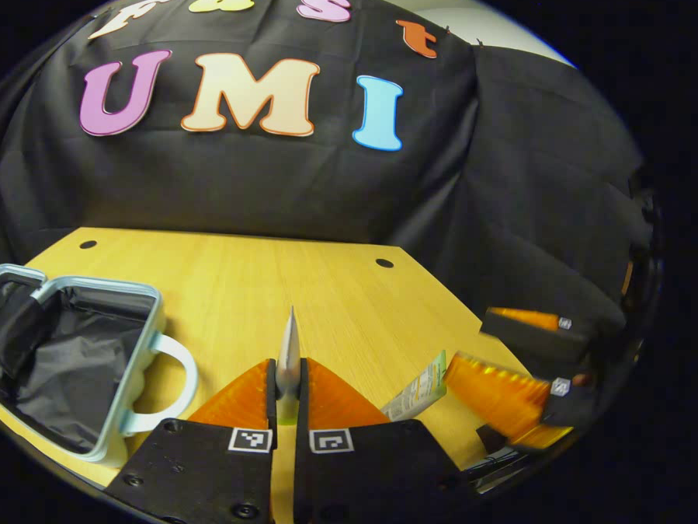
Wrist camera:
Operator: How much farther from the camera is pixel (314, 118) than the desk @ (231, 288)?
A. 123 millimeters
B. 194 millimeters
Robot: A
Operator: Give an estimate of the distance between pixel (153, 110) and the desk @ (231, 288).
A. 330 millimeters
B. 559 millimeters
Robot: B
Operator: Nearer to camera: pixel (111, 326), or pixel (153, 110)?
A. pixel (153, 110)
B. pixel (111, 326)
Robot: B
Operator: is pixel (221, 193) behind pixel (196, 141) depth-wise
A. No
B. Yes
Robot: B
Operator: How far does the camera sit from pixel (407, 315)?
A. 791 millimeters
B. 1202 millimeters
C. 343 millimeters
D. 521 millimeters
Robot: D
